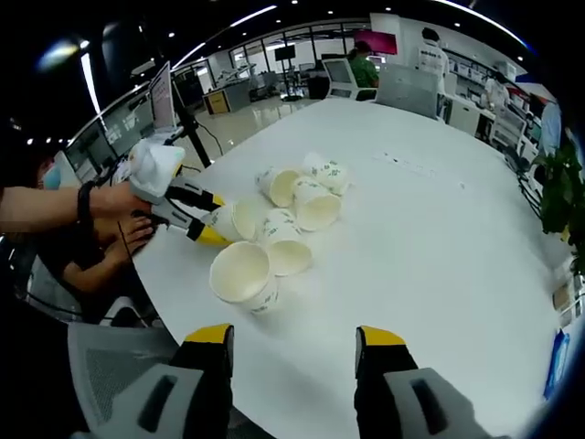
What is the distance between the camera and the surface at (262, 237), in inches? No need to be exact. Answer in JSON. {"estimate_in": 11}
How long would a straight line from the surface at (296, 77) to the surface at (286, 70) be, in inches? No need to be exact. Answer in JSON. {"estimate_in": 14}
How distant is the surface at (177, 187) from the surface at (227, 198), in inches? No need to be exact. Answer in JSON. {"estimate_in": 7}
